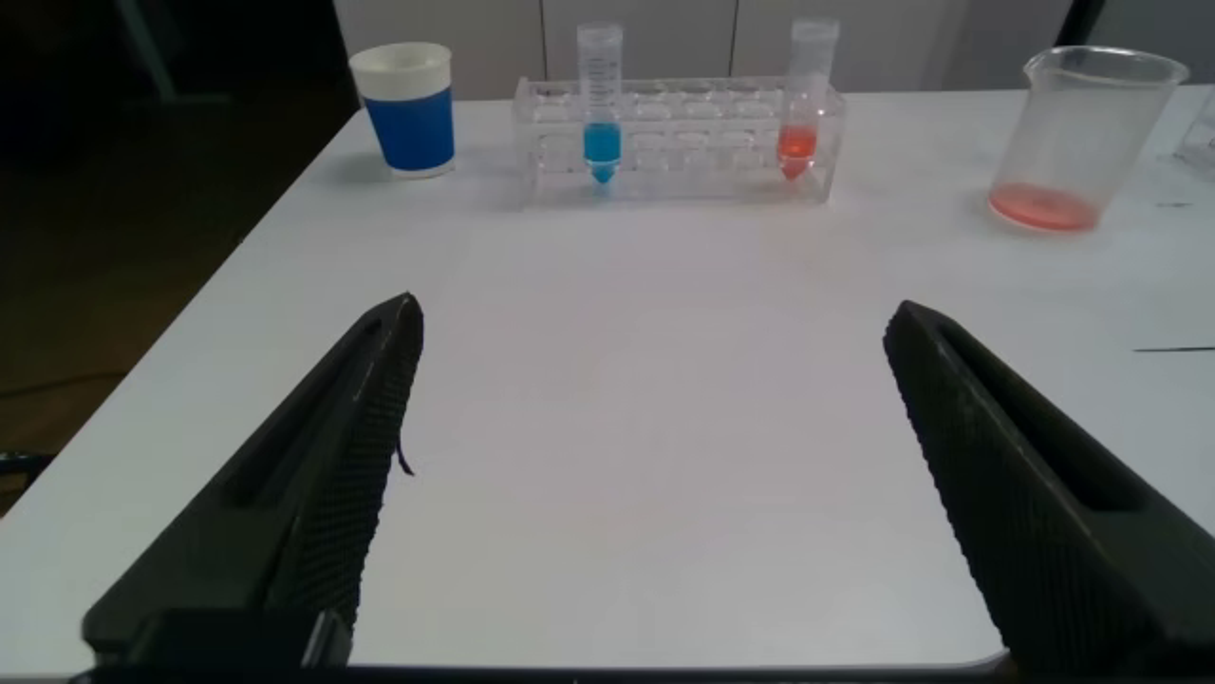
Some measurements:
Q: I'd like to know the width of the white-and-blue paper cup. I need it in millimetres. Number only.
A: 63
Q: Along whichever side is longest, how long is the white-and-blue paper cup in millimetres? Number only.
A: 106
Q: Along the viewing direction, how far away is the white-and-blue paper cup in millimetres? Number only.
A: 450
